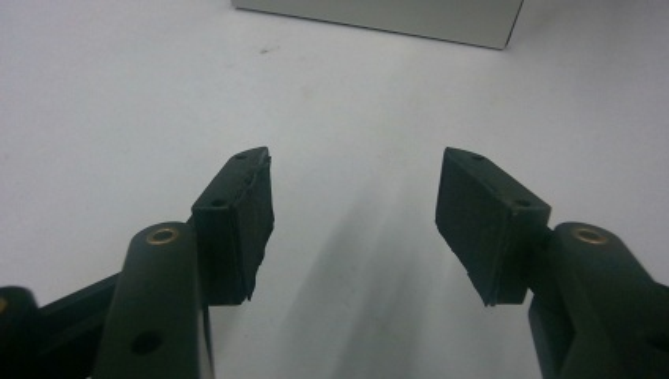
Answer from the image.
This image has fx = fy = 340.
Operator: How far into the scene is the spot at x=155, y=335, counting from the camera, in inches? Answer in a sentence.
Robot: From the lens, the spot at x=155, y=335 is about 2.1 in away.
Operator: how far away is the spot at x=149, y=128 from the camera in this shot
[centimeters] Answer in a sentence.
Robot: Looking through the camera, the spot at x=149, y=128 is about 16.8 cm away.
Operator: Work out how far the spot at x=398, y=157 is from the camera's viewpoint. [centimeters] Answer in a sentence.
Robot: The spot at x=398, y=157 sits 14.6 cm from the camera.
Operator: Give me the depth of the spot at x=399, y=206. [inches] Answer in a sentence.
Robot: Measured from the camera, the spot at x=399, y=206 is 5.3 in away.
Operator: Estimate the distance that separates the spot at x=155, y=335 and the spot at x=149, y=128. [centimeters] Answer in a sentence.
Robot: The straight-line distance between the spot at x=155, y=335 and the spot at x=149, y=128 is 14.3 cm.
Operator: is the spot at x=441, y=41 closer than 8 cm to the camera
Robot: no
